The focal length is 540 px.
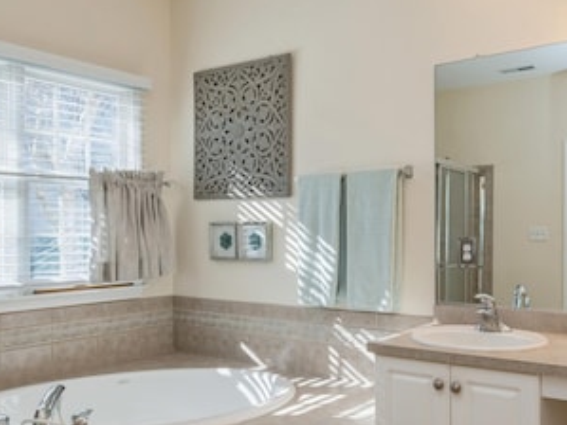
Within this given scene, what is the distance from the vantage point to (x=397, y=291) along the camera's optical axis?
2.43m

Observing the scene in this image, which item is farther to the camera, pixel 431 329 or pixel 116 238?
pixel 116 238

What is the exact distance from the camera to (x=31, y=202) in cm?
292

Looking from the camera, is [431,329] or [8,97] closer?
[431,329]

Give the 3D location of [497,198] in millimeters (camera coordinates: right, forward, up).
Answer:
(911, 2187, 60)

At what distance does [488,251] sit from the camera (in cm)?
219

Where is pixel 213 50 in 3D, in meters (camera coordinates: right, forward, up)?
(-0.38, 3.32, 0.94)

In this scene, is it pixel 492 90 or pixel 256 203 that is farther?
pixel 256 203

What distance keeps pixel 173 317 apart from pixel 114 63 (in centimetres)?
153

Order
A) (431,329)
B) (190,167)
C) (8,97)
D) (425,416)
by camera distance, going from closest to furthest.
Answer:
(425,416), (431,329), (8,97), (190,167)

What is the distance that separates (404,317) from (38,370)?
72.2 inches

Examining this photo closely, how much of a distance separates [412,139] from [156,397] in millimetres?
1807

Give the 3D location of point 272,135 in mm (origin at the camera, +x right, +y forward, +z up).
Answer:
(-40, 2982, 409)

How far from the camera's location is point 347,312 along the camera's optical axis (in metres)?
2.64

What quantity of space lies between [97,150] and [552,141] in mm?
2384

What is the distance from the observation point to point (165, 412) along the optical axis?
2.82 m

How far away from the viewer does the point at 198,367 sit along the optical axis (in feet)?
9.87

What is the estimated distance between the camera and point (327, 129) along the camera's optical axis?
276 cm

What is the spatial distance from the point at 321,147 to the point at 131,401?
1584 millimetres

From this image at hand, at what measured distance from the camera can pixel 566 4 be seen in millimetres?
2004

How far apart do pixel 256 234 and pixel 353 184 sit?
2.32 feet

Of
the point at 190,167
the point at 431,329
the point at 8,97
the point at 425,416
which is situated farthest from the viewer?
the point at 190,167

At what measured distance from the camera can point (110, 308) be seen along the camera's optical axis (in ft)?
10.5
